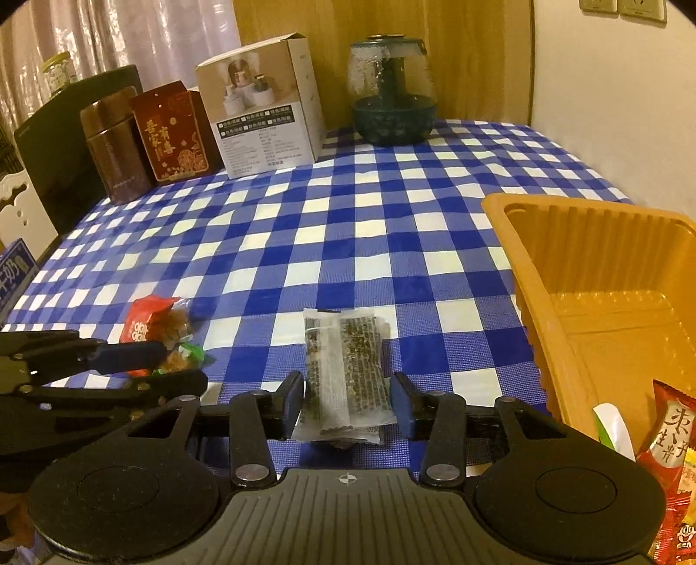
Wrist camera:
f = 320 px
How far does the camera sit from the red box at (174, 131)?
404 millimeters.
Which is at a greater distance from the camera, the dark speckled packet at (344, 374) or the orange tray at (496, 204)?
The orange tray.
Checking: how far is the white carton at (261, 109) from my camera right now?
364 millimeters.
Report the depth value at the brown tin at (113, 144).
389 millimeters.
